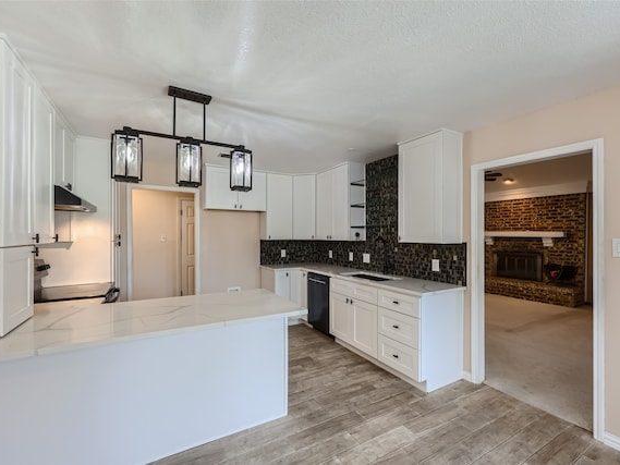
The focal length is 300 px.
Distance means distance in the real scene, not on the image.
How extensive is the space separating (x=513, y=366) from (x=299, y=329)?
2.63m

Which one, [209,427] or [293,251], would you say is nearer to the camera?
[209,427]

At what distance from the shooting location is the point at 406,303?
2.68m

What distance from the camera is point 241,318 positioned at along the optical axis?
72.9 inches

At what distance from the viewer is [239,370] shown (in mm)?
2087

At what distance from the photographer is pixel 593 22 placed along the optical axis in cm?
133

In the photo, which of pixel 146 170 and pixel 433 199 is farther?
pixel 146 170

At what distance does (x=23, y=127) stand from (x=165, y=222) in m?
3.56

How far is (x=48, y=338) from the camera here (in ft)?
4.99

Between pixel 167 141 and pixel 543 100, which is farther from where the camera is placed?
pixel 167 141

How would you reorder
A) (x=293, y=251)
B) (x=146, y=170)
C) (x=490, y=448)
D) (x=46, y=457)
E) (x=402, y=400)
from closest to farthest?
(x=46, y=457), (x=490, y=448), (x=402, y=400), (x=146, y=170), (x=293, y=251)

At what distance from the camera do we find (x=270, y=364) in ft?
7.24

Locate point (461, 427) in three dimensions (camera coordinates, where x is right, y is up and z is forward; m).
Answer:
(1.09, -1.40, 2.12)

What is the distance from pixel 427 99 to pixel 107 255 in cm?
328

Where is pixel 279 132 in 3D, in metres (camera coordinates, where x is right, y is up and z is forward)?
(-0.29, 0.95, 2.85)

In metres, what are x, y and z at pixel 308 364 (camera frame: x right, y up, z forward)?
(-0.01, -1.41, 3.19)

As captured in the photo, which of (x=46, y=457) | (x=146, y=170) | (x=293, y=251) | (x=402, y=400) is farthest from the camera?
(x=293, y=251)

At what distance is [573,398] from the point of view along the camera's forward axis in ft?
8.10

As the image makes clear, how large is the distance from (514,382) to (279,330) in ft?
7.54

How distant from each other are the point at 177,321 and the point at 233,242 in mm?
2930

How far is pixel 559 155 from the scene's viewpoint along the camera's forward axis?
7.30ft

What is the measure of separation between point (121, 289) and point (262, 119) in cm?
285

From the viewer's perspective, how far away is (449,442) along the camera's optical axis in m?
1.97
